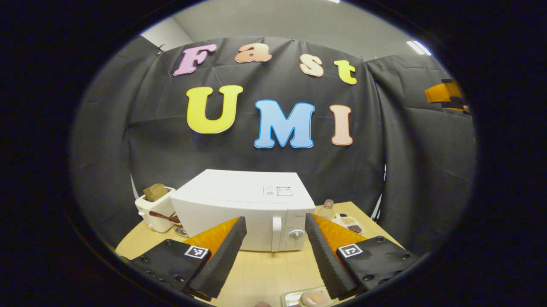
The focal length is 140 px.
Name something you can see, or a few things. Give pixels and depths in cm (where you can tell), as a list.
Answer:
- microwave oven (243,211): 31.9 cm
- wooden table (261,273)

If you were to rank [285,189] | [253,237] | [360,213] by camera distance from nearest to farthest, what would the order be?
[253,237]
[285,189]
[360,213]

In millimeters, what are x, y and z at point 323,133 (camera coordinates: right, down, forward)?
(320, -175, 836)

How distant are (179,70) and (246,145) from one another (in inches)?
32.45

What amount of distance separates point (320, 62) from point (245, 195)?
1.07 meters

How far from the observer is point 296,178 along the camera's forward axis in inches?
20.83

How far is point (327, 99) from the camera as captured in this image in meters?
0.80

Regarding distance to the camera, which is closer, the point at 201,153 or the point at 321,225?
the point at 321,225

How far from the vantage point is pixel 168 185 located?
68.9 cm

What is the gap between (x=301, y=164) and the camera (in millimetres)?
848

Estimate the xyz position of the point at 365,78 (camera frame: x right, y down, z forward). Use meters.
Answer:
(0.809, -0.794, 0.813)

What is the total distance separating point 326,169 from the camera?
0.87 m

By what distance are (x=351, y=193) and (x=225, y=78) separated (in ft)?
4.19

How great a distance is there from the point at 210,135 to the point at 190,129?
5.33 inches

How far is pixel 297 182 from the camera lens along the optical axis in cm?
49.4

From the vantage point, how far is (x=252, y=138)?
30.42 inches

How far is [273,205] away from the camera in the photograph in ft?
1.10

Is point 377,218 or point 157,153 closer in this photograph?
point 157,153
